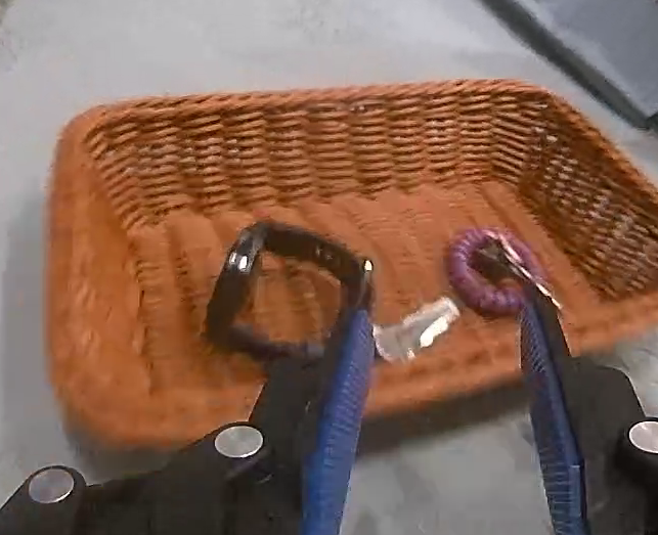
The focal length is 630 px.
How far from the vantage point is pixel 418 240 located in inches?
13.02

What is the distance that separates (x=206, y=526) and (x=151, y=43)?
521 mm

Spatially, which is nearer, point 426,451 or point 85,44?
point 426,451

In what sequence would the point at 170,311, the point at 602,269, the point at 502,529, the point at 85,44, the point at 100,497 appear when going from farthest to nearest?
1. the point at 85,44
2. the point at 602,269
3. the point at 170,311
4. the point at 502,529
5. the point at 100,497

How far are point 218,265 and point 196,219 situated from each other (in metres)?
0.04

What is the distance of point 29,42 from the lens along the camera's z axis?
1.667ft

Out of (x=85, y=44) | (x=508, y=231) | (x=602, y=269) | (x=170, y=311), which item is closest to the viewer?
(x=170, y=311)

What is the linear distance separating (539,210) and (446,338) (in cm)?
12.4

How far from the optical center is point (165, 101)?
31.1 cm

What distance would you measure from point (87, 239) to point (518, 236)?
224 mm

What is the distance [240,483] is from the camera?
0.267ft

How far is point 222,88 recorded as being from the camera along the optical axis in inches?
18.19

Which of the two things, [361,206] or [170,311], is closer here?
[170,311]

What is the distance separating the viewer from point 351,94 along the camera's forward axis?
1.103 feet

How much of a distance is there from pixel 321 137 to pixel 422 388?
178 millimetres

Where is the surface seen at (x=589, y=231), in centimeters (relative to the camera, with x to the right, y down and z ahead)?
(14.4, -1.8, 32.7)

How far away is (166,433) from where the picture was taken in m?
0.18

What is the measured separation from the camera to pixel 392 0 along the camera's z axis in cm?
68.6

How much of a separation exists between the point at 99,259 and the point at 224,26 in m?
0.39

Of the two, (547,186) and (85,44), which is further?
(85,44)

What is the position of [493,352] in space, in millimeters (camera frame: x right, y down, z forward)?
(57, 31, 216)

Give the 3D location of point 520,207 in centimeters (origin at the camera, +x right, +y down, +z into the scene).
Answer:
(11.4, -3.5, 36.2)

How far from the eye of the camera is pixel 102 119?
0.963 ft
